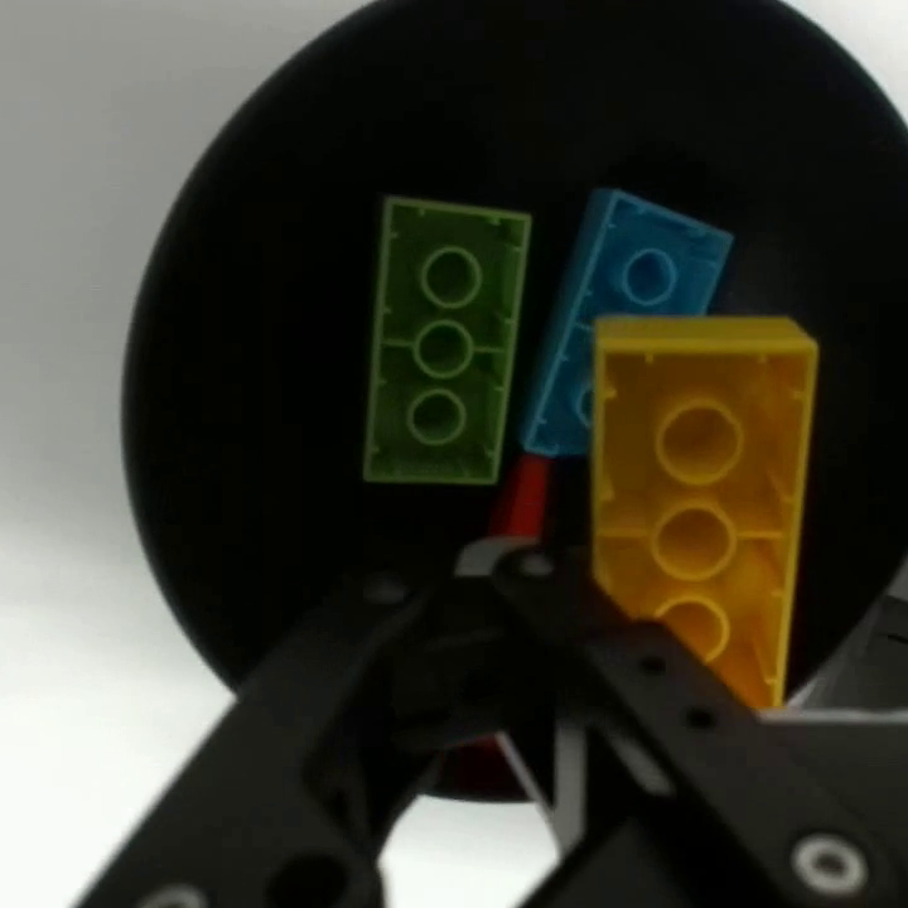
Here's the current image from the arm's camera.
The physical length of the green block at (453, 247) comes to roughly 6.3 centimeters.
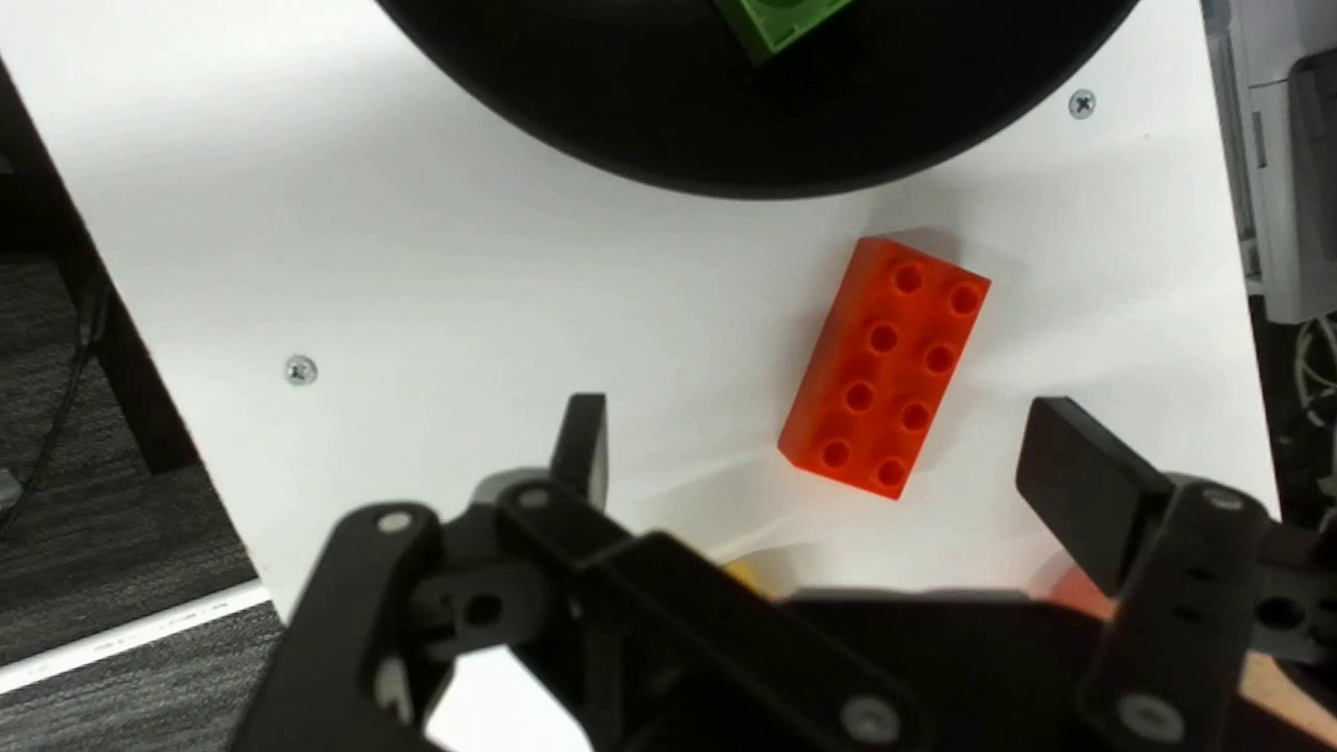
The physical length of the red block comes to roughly 6.1 centimeters.
